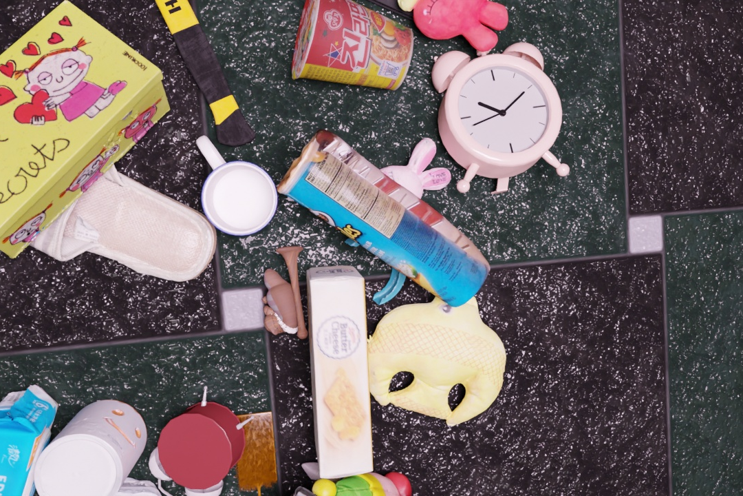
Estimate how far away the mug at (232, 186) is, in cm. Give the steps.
Edges: (198, 137), (260, 230)
Real size: about 11.7 cm
Apparent size = sqrt((260 - 198)^2 + (230 - 137)^2) = 112 px
Focal length: about 630 px
Distance from the camera = focal length * real size / apparent size = 630 * 11.7 / 112 = 65.8 cm
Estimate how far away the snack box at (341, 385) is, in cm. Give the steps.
Edges: (333, 266), (343, 477)
Real size: about 22.9 cm
Apparent size = sqrt((343 - 333)^2 + (477 - 266)^2) = 211 px
Distance from the camera = focal length * real size / apparent size = 630 * 22.9 / 211 = 68.4 cm
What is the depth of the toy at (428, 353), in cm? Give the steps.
Edges: (367, 359), (506, 359)
Real size: about 15.9 cm
Apparent size = 506 - 367 = 139 px
Distance from the camera = focal length * real size / apparent size = 630 * 15.9 / 139 = 72.1 cm
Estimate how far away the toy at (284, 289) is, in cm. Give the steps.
Edges: (281, 247), (286, 333)
Real size: about 9.5 cm
Apparent size = sqrt((286 - 281)^2 + (333 - 247)^2) = 86 px
Distance from the camera = focal length * real size / apparent size = 630 * 9.5 / 86 = 69.6 cm
